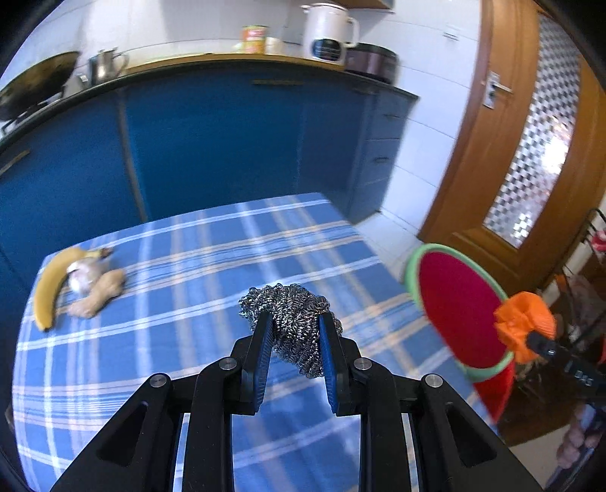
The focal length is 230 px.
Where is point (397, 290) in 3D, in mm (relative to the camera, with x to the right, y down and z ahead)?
(121, 38, 267)

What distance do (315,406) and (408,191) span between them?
51.83 inches

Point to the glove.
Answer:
(524,322)

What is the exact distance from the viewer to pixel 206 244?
11.44 inches

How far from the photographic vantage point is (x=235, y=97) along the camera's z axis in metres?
0.418

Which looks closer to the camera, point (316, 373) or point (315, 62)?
point (316, 373)

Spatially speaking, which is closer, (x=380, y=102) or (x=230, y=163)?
(x=230, y=163)

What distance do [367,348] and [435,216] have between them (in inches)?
43.07

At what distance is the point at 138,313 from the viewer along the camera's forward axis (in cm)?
20.5

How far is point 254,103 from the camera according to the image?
456 millimetres

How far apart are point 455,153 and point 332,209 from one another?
933 millimetres

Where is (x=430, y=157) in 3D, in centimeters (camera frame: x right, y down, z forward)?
(70.0, -53.7, 100.6)

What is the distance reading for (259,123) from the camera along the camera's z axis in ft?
1.662

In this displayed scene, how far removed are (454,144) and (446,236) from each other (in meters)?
0.482

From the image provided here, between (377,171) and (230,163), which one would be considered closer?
(230,163)

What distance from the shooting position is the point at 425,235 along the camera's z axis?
1144 mm

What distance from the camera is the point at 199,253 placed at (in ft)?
0.908

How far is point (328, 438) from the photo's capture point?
14.6 cm

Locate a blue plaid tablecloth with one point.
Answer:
[212,265]
